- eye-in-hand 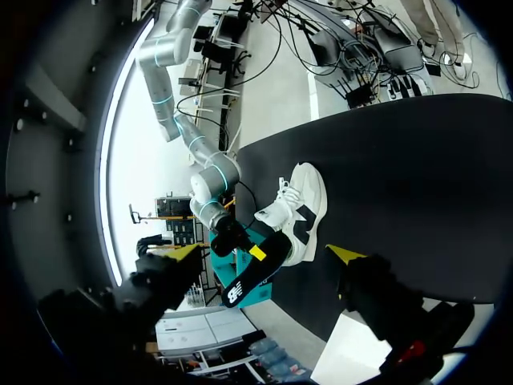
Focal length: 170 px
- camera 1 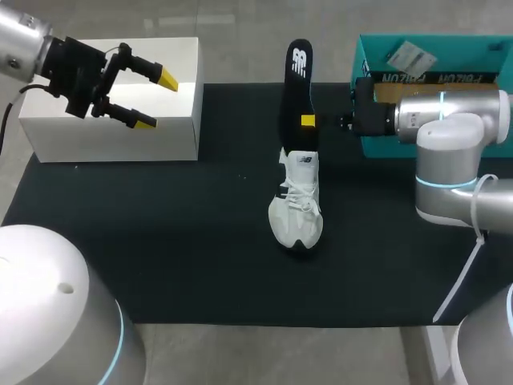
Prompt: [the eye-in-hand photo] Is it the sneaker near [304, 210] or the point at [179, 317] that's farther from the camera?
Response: the point at [179, 317]

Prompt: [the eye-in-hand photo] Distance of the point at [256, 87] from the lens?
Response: 229 centimetres

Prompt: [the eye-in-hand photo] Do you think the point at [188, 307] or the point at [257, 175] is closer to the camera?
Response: the point at [257, 175]

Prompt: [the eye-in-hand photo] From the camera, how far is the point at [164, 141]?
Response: 285 centimetres

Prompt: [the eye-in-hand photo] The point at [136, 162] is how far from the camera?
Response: 260 centimetres

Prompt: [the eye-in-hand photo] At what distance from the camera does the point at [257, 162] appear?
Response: 73 centimetres

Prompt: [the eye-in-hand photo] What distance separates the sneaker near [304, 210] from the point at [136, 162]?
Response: 338 centimetres

